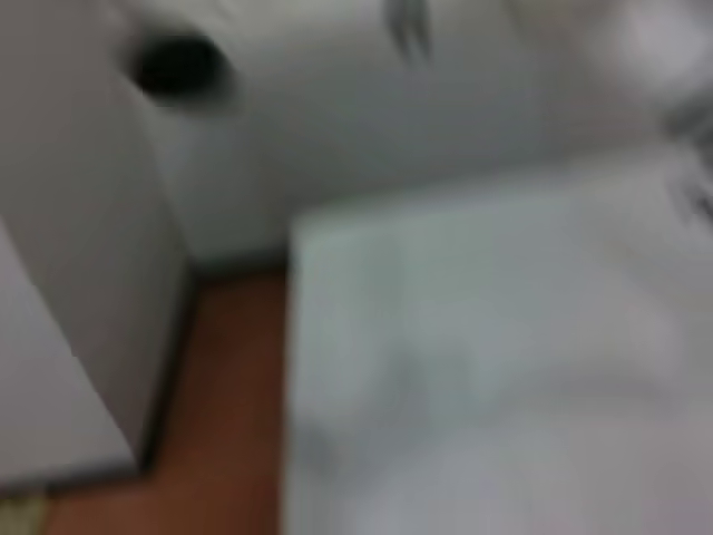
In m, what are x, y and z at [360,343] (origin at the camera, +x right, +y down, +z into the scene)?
(-0.003, 0.069, 0.626)

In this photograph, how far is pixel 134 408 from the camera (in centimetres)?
159.9

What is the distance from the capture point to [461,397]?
0.557 meters

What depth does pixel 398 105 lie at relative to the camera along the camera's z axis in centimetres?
156.3

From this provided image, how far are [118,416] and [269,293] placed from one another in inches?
23.44

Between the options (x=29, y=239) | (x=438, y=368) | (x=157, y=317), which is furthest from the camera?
(x=157, y=317)

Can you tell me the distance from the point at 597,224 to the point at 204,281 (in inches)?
60.25

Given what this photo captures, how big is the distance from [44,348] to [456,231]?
0.916 meters

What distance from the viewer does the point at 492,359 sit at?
58.2 centimetres

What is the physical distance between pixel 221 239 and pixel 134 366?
44.5cm

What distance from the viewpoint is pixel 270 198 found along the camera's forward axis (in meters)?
1.778

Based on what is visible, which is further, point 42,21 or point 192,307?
point 192,307

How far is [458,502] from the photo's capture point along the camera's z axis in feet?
1.594

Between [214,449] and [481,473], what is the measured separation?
1182 mm

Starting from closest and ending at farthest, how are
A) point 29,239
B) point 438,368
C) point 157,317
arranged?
1. point 438,368
2. point 29,239
3. point 157,317

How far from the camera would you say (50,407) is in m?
1.413

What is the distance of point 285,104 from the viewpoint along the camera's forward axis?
62.50 inches

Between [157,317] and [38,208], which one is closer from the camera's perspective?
[38,208]

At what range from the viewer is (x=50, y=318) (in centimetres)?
128.9

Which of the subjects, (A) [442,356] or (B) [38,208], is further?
(B) [38,208]

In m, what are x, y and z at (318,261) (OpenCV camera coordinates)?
(-0.051, -0.009, 0.746)

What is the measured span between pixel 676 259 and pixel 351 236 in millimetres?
339

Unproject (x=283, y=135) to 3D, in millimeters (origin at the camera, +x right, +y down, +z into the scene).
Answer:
(-196, -326, 1646)
